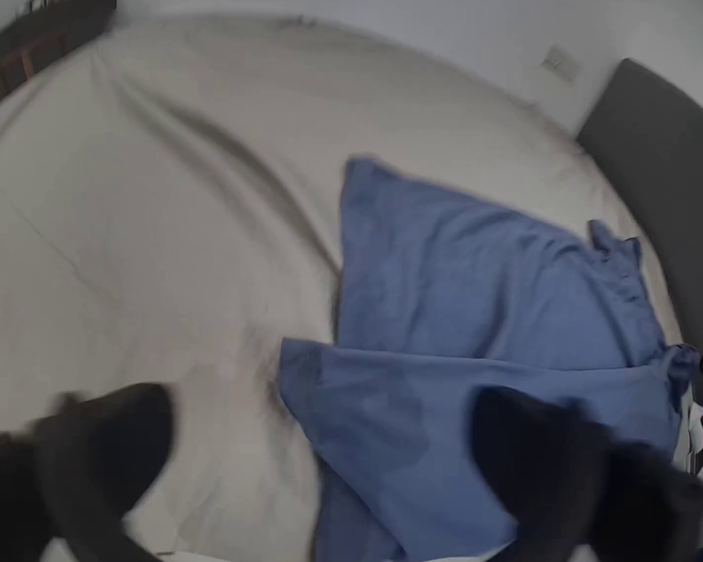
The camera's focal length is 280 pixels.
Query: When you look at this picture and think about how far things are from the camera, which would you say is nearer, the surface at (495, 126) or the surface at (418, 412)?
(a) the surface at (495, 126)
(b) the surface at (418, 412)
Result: (b)
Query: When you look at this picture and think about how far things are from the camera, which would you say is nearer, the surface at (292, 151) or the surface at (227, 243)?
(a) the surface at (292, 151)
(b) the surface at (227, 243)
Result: (b)
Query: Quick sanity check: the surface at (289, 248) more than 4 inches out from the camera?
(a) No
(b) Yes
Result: (b)
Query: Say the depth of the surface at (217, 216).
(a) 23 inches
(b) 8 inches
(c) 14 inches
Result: (b)
